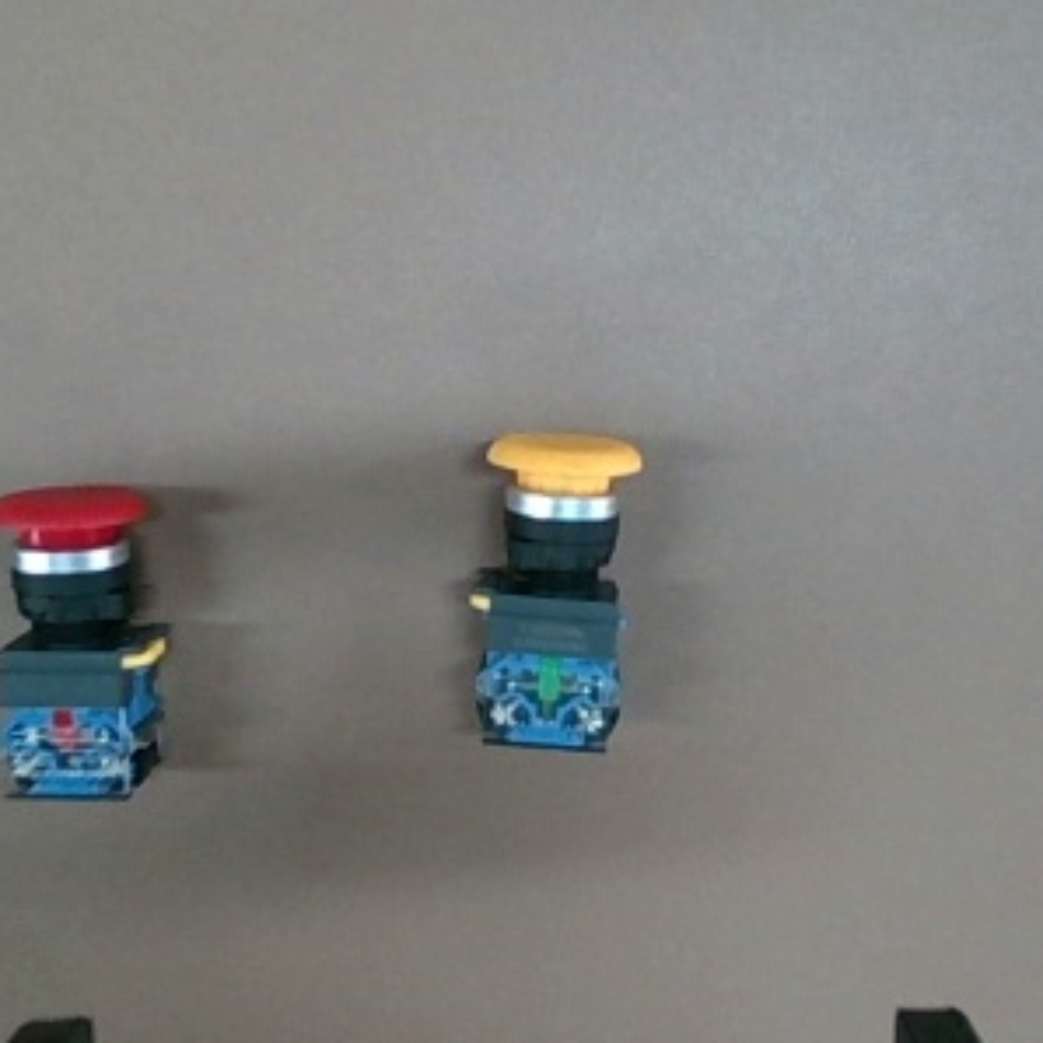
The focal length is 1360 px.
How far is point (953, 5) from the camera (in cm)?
34.5
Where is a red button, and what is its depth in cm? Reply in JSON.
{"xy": [54, 519], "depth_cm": 33.5}
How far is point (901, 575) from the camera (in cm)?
36.8
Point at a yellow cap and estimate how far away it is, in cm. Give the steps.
Pixel: (565, 467)
Edges: (491, 465), (642, 465)
Apparent size = 642 − 491 = 151 px
Real size ≈ 3.8 cm
Depth = focal length × real size ÷ apparent size = 1360 × 3.8 ÷ 151 = 34.2 cm
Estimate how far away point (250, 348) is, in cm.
35.7
